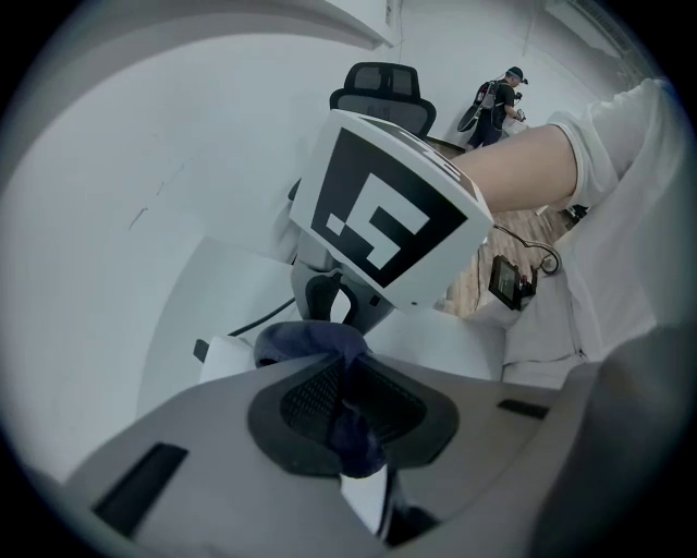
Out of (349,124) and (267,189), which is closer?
(349,124)

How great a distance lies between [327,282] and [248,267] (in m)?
0.392

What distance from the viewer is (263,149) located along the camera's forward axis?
56.2cm

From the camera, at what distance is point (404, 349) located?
34.4 cm

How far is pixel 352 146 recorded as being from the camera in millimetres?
71

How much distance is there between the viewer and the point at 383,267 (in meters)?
0.100

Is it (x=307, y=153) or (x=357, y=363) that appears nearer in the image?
(x=357, y=363)

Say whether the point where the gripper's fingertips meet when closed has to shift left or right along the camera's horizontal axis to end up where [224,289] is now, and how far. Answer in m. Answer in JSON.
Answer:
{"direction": "left", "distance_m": 0.367}

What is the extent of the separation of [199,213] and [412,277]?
659 millimetres

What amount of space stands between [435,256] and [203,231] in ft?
2.239

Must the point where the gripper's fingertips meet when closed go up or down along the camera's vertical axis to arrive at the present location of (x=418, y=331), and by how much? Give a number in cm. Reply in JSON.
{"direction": "down", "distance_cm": 7.7}

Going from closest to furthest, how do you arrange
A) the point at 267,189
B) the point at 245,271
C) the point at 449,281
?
1. the point at 449,281
2. the point at 245,271
3. the point at 267,189

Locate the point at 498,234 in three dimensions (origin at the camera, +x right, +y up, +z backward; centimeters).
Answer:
(158.6, 44.5, -134.8)

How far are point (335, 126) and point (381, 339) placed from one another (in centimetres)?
37.0

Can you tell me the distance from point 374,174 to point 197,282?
605mm

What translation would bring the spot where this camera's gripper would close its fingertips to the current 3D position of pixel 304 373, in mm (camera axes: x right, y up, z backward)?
(-25, 17, 54)

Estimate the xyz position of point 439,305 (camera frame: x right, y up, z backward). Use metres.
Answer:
(0.661, -0.208, -1.088)

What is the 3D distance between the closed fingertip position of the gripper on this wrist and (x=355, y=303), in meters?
0.049

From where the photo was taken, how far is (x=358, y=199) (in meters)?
0.087

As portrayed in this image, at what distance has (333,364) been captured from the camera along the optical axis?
6.9cm

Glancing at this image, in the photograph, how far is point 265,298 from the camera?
0.402 meters

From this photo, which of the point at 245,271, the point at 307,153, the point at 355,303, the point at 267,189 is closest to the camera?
the point at 355,303

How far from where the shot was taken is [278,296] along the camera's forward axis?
1.319ft

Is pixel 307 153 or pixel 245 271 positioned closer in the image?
pixel 245 271

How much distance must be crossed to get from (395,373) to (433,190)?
0.265 ft

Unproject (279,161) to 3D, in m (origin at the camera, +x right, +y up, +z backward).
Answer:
(-0.342, 0.574, -0.685)

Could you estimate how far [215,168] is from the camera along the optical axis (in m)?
0.404
